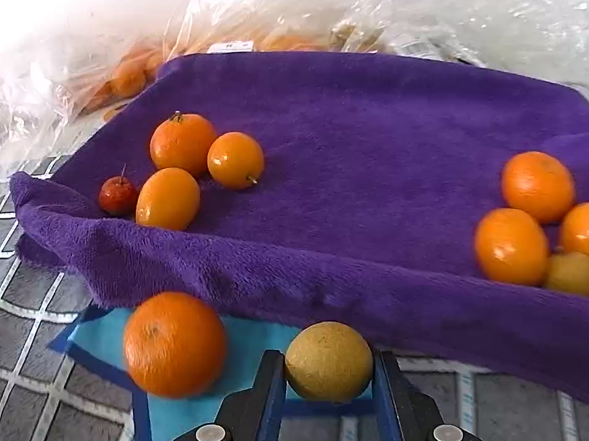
Question: Could you tell me the width of the yellow-brown fruit @ [329, 360], in cm?
Answer: Best guess: 2.6 cm.

Question: distance camera the blue star mat @ [101, 339]
Report lengths in cm.
Answer: 15.2 cm, roughly.

Question: Which has the larger depth value, the yellow-brown fruit @ [329, 360] or the purple towel @ [383, 166]?
Answer: The purple towel, it's more distant.

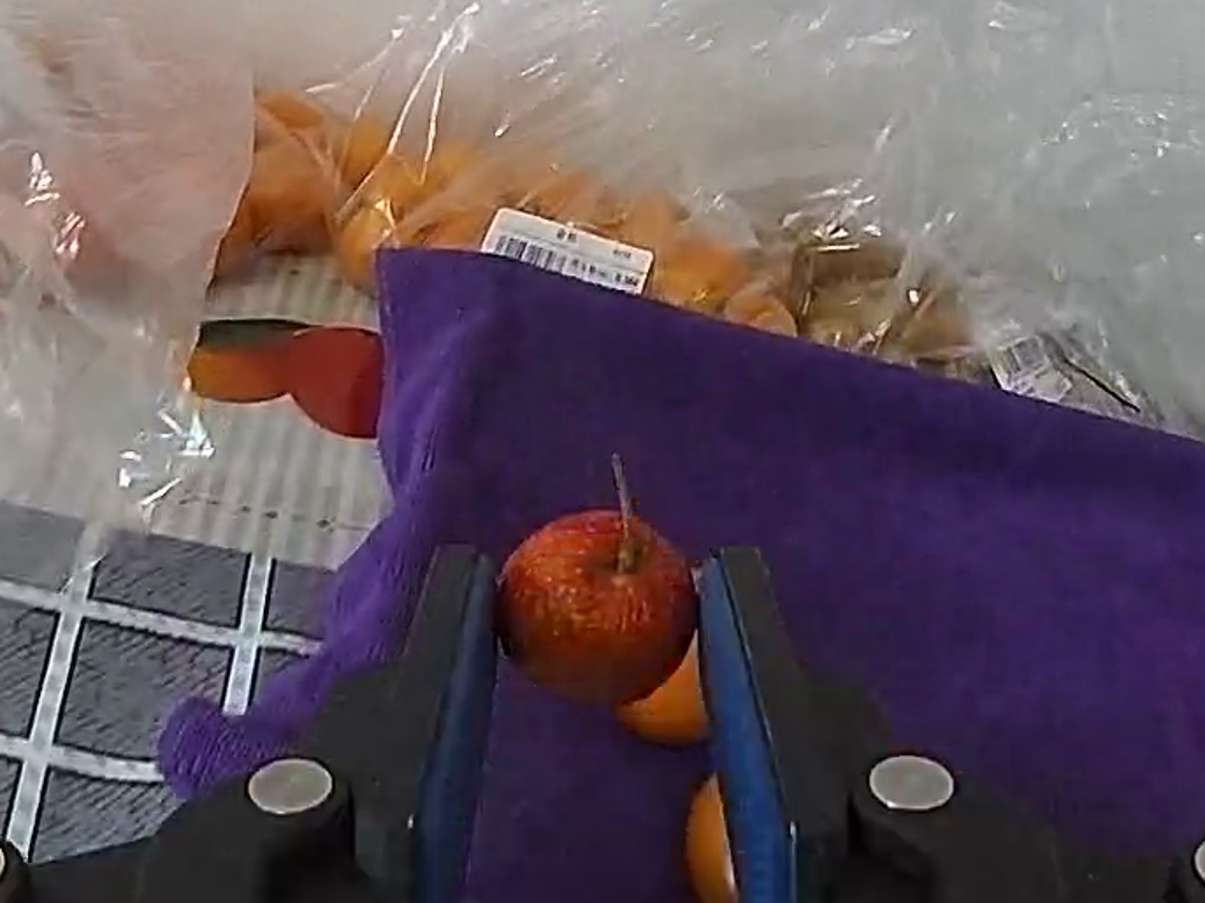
Question: Could you tell me the width of the small red apple @ [592, 605], in cm?
Answer: Best guess: 2.3 cm.

Question: distance camera the small red apple @ [592, 605]
Report lengths in cm.
Answer: 11.6 cm, roughly.

